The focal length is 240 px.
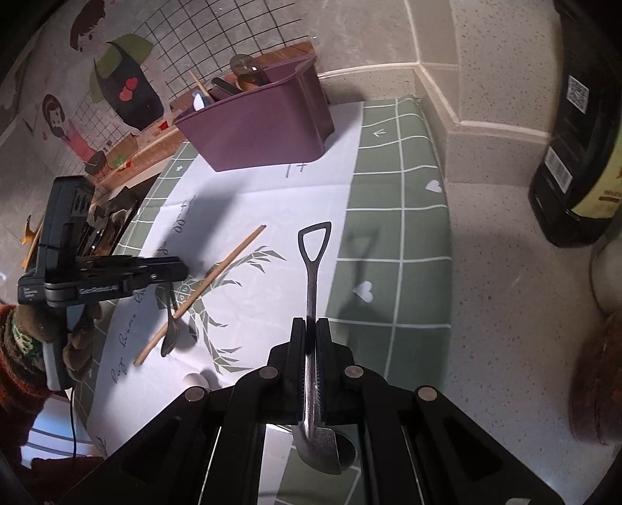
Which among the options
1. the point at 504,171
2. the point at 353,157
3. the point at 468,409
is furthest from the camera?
the point at 353,157

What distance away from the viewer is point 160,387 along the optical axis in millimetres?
174

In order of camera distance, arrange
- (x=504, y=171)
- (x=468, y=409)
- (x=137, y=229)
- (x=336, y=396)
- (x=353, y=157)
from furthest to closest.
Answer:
(x=137, y=229)
(x=353, y=157)
(x=504, y=171)
(x=468, y=409)
(x=336, y=396)

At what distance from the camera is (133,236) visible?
1.024 feet

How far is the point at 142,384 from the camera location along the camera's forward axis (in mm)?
182

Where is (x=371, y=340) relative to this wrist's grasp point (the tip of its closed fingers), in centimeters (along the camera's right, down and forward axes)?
(3.7, 1.1, 1.2)

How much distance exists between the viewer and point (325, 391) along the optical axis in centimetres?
7.2

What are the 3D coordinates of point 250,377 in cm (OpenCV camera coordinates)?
(-2.1, 3.9, 7.5)

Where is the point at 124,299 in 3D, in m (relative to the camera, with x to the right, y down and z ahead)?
(-0.259, 0.050, 0.256)

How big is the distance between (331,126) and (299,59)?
3.83 inches

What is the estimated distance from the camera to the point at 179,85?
11.97 inches

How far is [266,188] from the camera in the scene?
0.254m

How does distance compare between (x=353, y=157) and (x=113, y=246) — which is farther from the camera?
(x=113, y=246)

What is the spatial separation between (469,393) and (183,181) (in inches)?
17.52

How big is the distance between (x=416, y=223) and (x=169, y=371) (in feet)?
0.820

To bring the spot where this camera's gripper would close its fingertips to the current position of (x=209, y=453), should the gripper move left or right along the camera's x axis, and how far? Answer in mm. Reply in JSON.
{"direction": "left", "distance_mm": 31}

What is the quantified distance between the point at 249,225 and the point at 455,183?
20.2 centimetres

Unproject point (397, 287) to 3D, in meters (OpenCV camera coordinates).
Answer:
(0.058, 0.016, 0.151)

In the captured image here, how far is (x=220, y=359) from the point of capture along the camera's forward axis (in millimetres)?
170

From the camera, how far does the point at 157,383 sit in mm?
176

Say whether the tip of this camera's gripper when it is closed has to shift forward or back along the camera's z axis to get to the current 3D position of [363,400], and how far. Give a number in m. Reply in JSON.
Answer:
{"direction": "back", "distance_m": 0.064}

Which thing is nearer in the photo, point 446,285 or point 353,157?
point 446,285

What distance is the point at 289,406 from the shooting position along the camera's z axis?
67 mm

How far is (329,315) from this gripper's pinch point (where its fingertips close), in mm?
34

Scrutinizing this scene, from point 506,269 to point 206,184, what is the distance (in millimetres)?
364

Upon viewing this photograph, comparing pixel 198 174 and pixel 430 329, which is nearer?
pixel 430 329

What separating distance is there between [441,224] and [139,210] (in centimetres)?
44.4
